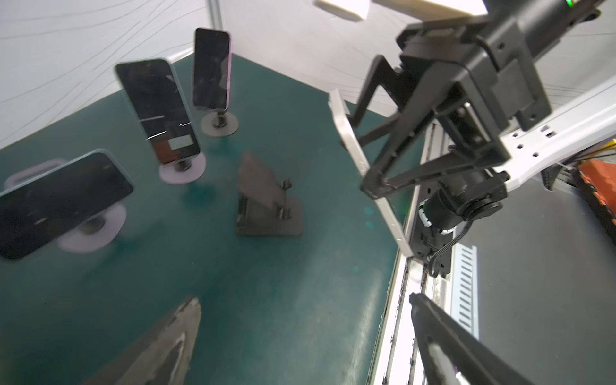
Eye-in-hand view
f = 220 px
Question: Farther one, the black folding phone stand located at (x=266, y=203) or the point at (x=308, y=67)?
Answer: point at (x=308, y=67)

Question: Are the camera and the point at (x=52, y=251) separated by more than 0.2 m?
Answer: yes

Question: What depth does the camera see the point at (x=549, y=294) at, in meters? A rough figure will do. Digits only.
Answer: 0.37

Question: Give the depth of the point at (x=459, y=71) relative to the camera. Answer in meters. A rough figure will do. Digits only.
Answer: 0.10

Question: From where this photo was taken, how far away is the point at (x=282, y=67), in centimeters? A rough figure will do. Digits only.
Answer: 72

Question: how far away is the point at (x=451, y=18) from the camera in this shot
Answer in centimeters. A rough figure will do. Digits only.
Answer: 12

